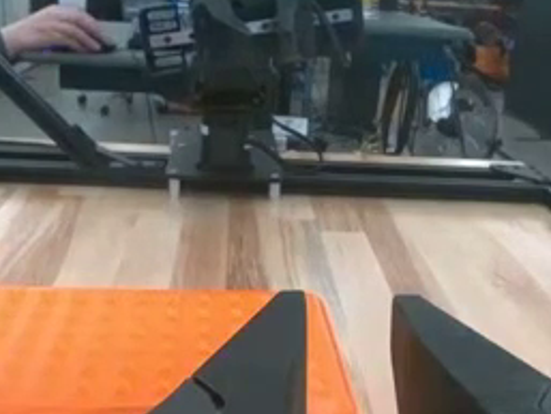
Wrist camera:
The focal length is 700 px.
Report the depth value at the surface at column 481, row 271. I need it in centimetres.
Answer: 60.3 centimetres
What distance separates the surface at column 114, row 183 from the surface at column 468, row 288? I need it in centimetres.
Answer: 39.0 centimetres
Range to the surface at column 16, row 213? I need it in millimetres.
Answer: 665 millimetres
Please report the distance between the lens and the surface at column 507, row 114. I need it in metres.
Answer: 4.991 metres
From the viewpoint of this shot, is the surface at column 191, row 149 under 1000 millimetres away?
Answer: Yes
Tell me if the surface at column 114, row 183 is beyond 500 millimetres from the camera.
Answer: Yes
